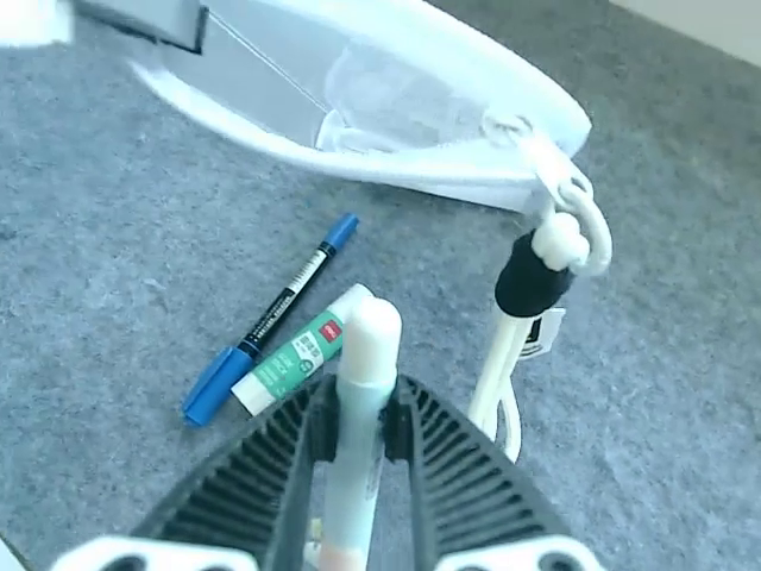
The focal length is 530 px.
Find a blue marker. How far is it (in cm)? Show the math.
Position in the image: (215, 383)
Edge pixels: (188, 419), (350, 214)
Span in the image = sqrt((350 - 188)^2 + (419 - 214)^2) = 261 px
Physical span: about 14.2 cm
Depth = focal length * physical span / span in the image = 530 * 14.2 / 261 = 28.8 cm
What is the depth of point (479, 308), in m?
0.290
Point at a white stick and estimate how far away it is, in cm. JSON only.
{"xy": [365, 383], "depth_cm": 11.6}
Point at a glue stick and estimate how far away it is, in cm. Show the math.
Position in the image: (294, 362)
Edge pixels: (295, 335), (320, 364)
Span in the image = sqrt((320 - 295)^2 + (364 - 335)^2) = 38 px
Physical span: about 1.9 cm
Depth = focal length * physical span / span in the image = 530 * 1.9 / 38 = 26.5 cm
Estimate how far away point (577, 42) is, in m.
0.409
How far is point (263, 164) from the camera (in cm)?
35.4
